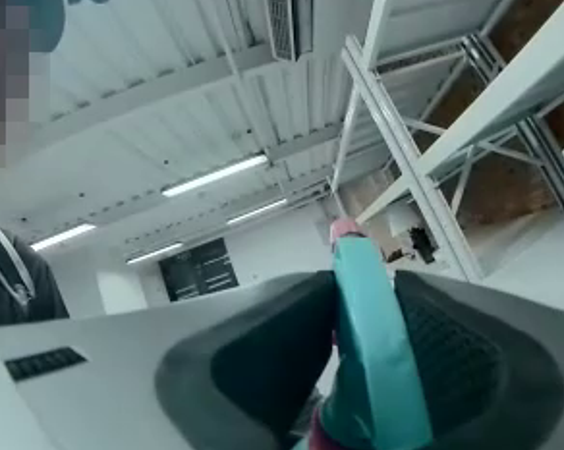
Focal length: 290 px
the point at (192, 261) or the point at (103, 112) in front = point at (103, 112)
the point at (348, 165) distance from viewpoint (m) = 2.28
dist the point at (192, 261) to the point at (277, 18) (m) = 5.06
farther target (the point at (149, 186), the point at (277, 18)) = point at (149, 186)
